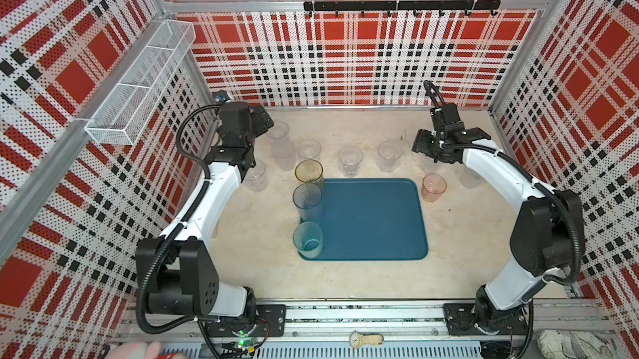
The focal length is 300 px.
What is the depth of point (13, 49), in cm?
51.3
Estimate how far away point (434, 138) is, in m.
0.779
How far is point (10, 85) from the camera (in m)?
0.509
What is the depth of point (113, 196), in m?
0.731
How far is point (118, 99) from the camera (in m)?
0.707
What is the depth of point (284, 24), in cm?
98.3
